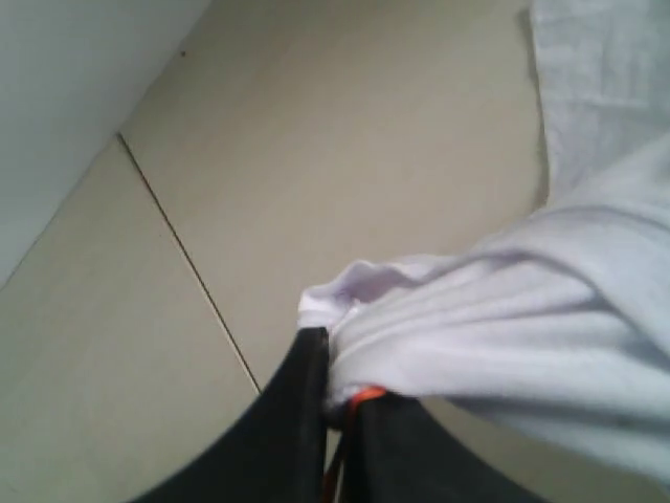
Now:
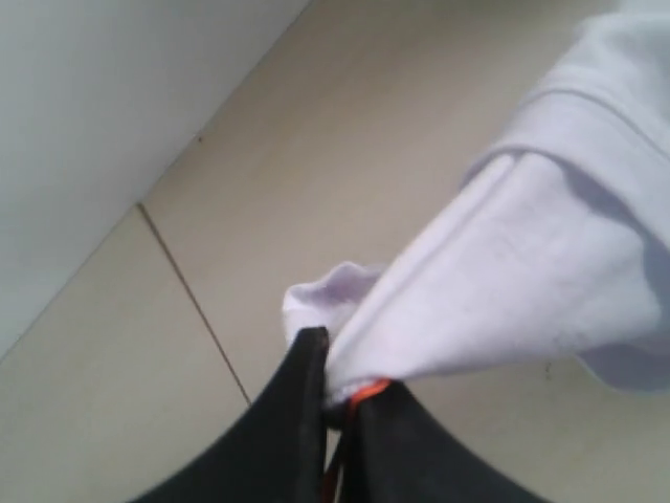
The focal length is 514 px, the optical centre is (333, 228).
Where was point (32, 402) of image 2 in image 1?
[19, 351]
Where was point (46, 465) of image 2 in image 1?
[36, 417]
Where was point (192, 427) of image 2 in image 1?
[183, 385]
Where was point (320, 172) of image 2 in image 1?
[322, 94]
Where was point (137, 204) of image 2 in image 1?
[117, 134]
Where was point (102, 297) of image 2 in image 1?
[83, 240]
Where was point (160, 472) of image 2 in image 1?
[152, 430]
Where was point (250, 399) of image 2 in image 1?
[246, 357]
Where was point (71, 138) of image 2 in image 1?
[23, 56]
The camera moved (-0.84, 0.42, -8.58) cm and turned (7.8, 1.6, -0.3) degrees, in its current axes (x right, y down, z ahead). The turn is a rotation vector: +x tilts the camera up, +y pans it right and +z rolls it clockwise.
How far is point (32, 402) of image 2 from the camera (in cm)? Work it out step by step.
In image 1: (19, 351)
Lens distortion: small
Without the rotation = (19, 351) rotated by (-7.8, -1.6, 0.3) degrees = (-16, 429)
Disparity in x = -16 - 32 = -48 px
Pixels from centre = -16 - 333 = -349 px
Depth = (focal length * move right - pixels from centre * move ahead) / disparity = (514 * (-0.84) - (-349) * (-8.58)) / (-48) = (-431.76 - 2994.42) / (-48) = -3426.18 / (-48) = 71.4 cm
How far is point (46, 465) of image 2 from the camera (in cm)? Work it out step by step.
In image 1: (36, 417)
Lens distortion: small
Without the rotation = (36, 417) rotated by (-7.8, -1.6, 0.3) degrees = (-4, 504)
Disparity in x = -4 - 46 = -50 px
Pixels from centre = -4 - 333 = -337 px
Depth = (focal length * move right - pixels from centre * move ahead) / disparity = (514 * (-0.84) - (-337) * (-8.58)) / (-50) = (-431.76 - 2891.46) / (-50) = -3323.22 / (-50) = 66.5 cm
